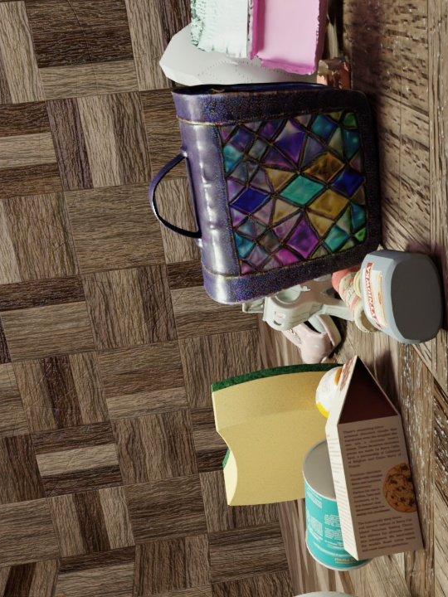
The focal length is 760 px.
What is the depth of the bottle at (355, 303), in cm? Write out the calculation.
Endpoints: (346, 268), (365, 332)
True span ≈ 7.2 cm
Span in the image = √((365 − 346)² + (332 − 268)²) = 67 px
Depth = focal length × true span / span in the image = 760 × 7.2 / 67 = 81.7 cm
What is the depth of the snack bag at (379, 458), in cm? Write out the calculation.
Endpoints: (352, 357), (386, 555)
True span ≈ 22.1 cm
Span in the image = √((386 − 352)² + (555 − 357)²) = 201 px
Depth = focal length × true span / span in the image = 760 × 22.1 / 201 = 83.6 cm
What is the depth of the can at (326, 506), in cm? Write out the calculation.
Endpoints: (311, 447), (353, 568)
True span ≈ 16.1 cm
Span in the image = √((353 − 311)² + (568 − 447)²) = 128 px
Depth = focal length × true span / span in the image = 760 × 16.1 / 128 = 95.6 cm
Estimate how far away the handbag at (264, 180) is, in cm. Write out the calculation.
Endpoints: (148, 193), (381, 193)
True span ≈ 23.7 cm
Span in the image = 381 − 148 = 233 px
Depth = focal length × true span / span in the image = 760 × 23.7 / 233 = 77.3 cm
